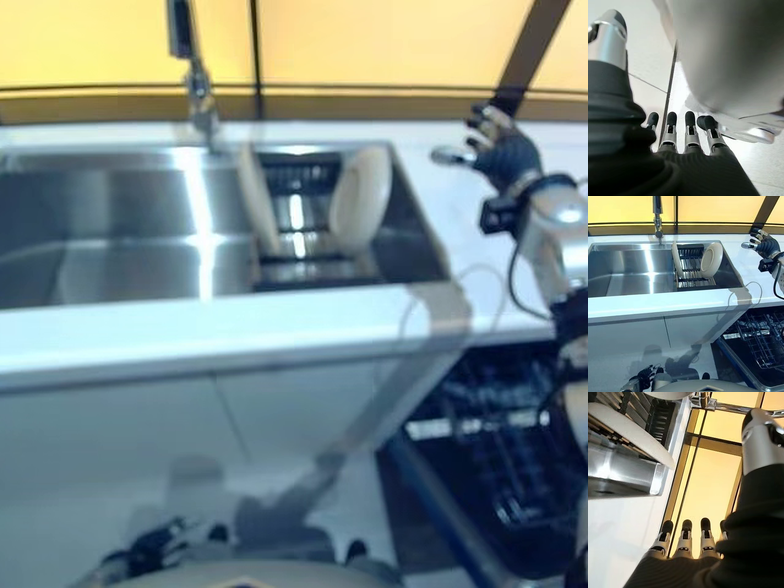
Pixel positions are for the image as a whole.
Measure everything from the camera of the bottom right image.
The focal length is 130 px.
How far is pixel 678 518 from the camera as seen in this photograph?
1.763 feet

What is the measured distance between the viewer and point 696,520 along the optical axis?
524 mm

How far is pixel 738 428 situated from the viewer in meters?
0.49

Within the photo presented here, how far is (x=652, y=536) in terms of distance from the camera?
51.3cm
